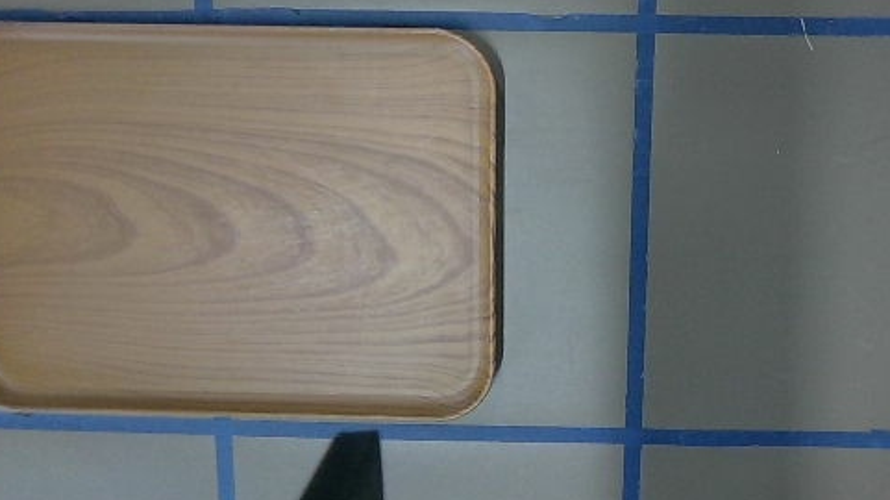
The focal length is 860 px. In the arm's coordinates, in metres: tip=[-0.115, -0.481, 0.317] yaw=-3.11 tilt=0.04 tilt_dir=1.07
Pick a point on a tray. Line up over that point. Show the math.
Tray: at (235, 221)
Where the gripper would land: (605, 164)
Gap right in the image ≈ -0.208 m
Gap up in the image ≈ -0.030 m
Image right, in the arm's axes = (cos(yaw), sin(yaw)) = (cos(-3.11), sin(-3.11)) = (-1.000, -0.032)
Image up, in the arm's axes = (-sin(yaw), cos(yaw)) = (0.032, -1.000)
Move = gap right · image right + gap up · image up = -0.208 · (-1.000, -0.032) + (-0.030) · (0.032, -1.000) = (0.207, 0.037) m
Target = tip + move = (-0.115, -0.481) + (0.207, 0.037) = (0.092, -0.444) m
Distance to move = √(0.207² + 0.037²) = 0.210 m
Lined up before the move (within 0.02 m)? 0.210 ≥ 0.02, so no
